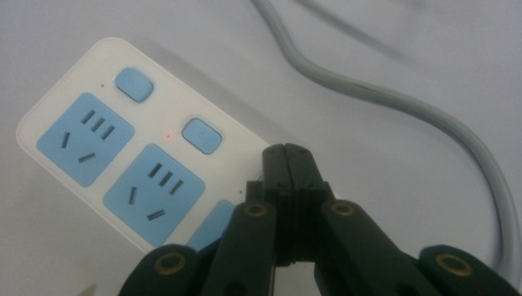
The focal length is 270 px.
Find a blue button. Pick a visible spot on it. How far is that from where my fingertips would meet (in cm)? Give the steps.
Where the fingertips would meet: at (281, 163), depth ≈ 11.2 cm
Blue button: at (133, 83), depth ≈ 12.8 cm
Ahead = object depth - fingertip depth = 12.8 - 11.2 = 1.6 cm
Right of the fingertips ≈ -7.0 cm
Down from the fingertips ≈ -3.8 cm
Straight-line distance = sqrt(ahead^2 + right^2 + down^2) = sqrt(1.6^2 + (-7.0)^2 + (-3.8)^2) = 8.1 cm
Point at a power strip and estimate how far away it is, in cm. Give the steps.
Position in the image: (138, 144)
Edges: (96, 211), (187, 86)
Size in the image = sqrt((187 - 96)^2 + (211 - 86)^2) = 155 px
Real size ≈ 6.9 cm
Distance = focal length * real size / size in the image = 270 * 6.9 / 155 = 12.0 cm
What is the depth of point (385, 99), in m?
0.156
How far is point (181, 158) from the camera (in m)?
0.121
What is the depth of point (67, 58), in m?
0.163
